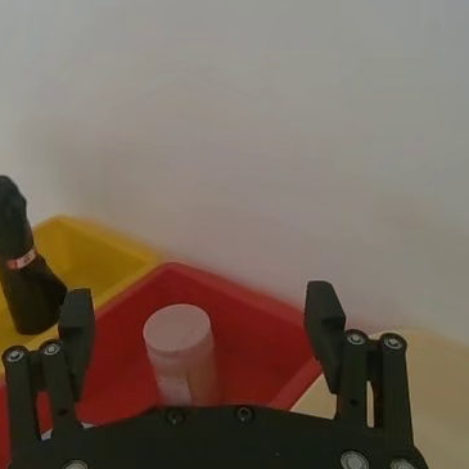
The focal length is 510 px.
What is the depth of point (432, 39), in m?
0.257
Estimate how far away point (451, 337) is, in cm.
32.6
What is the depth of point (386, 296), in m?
0.348
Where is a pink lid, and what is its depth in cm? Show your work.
Location: (175, 329)
Opposite edges: (145, 340), (209, 318)
Apparent span = sqrt((209 - 145)^2 + (340 - 318)^2) = 68 px
True span: about 4.8 cm
Depth = focal length * true span / apparent span = 510 * 4.8 / 68 = 36.0 cm
